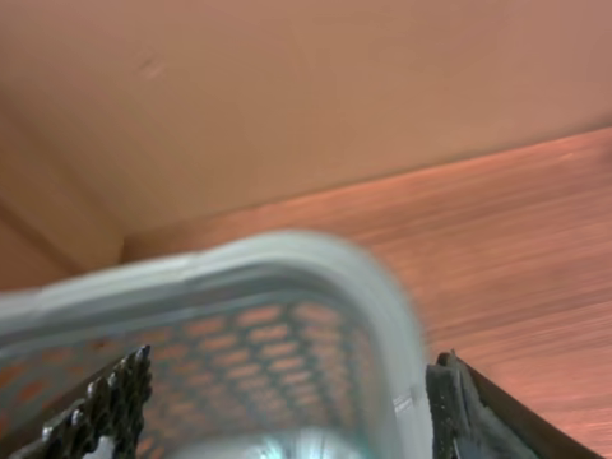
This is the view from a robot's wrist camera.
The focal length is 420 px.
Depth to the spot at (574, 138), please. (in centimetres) 56.4
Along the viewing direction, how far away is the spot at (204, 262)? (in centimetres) 21.8
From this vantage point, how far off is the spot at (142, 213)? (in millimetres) 613
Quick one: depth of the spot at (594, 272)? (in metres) 0.451
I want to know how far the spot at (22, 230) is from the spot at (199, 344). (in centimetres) 33.2
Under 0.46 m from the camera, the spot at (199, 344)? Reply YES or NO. YES.
